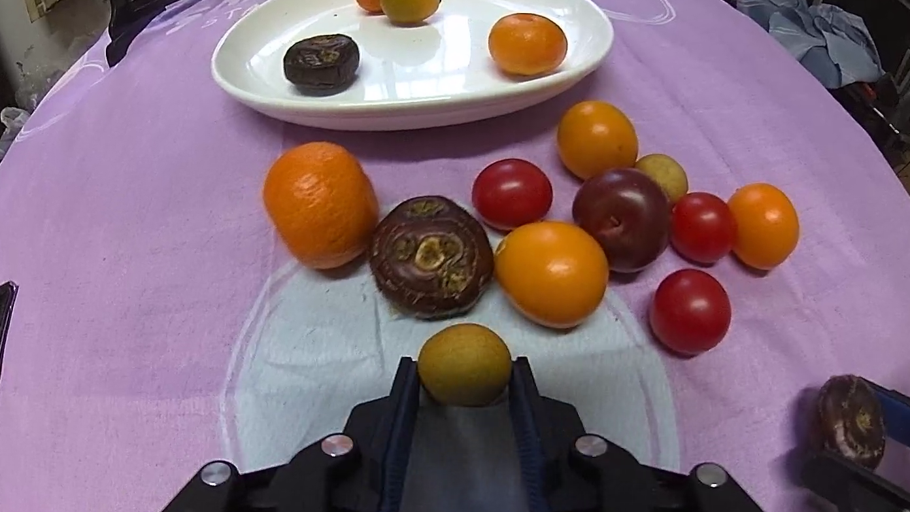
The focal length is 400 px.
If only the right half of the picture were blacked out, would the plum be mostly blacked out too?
yes
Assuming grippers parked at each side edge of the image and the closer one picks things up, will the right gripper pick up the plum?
yes
